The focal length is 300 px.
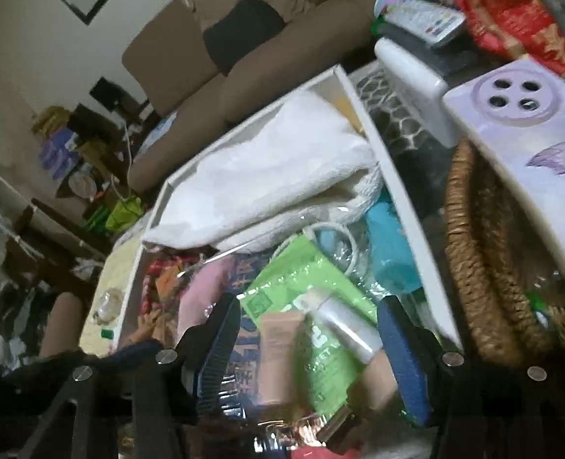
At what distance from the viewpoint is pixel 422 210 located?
0.254 meters

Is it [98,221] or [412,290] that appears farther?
[98,221]

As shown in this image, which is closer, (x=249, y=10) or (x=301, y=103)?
(x=301, y=103)

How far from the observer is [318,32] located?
0.849 meters

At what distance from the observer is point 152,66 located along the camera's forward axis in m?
1.414

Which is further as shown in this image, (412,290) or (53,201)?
(53,201)

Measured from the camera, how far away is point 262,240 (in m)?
0.249

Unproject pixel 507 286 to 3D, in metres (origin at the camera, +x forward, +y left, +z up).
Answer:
(0.162, -0.151, -0.041)

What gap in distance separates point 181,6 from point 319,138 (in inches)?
57.53

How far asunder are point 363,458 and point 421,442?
0.105ft

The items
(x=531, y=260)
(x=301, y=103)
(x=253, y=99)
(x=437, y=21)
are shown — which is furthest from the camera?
(x=253, y=99)

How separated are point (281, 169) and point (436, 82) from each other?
15.9 centimetres

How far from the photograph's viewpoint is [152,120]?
1.599 m

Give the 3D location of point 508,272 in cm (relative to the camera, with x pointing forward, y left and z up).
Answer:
(17.1, -16.0, -3.3)

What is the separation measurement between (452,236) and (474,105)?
7.9 cm

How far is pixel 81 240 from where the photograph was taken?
1.386m

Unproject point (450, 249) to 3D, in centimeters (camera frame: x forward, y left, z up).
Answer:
(15.6, -9.7, -1.2)

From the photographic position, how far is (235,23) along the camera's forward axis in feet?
3.654

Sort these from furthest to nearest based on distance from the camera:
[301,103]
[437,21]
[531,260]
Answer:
1. [301,103]
2. [437,21]
3. [531,260]

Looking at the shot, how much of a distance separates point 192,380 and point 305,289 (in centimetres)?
13.2

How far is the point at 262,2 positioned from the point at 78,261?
5.519ft

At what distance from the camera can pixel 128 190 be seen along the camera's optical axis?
1423mm

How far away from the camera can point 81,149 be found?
5.393 ft
